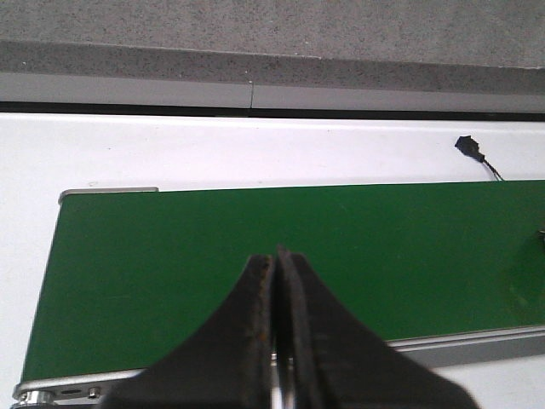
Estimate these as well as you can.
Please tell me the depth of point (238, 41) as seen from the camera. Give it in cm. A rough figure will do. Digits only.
50

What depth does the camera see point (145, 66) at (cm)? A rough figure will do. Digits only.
48

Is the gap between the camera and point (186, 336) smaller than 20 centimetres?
no

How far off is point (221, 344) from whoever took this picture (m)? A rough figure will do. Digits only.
0.07

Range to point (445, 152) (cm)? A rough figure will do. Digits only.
56

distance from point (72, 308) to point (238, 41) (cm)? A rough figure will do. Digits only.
34

